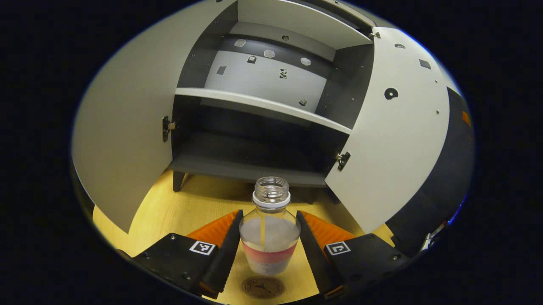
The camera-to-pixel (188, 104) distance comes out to 31 cm.
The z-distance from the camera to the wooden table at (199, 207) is 31 cm.
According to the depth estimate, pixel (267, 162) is 39 cm from the camera.
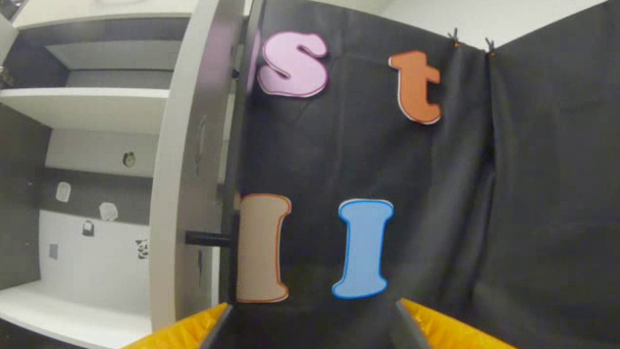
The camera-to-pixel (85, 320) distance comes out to 44 cm.
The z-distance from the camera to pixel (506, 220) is 81 cm.
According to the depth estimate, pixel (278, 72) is 85 cm from the camera.
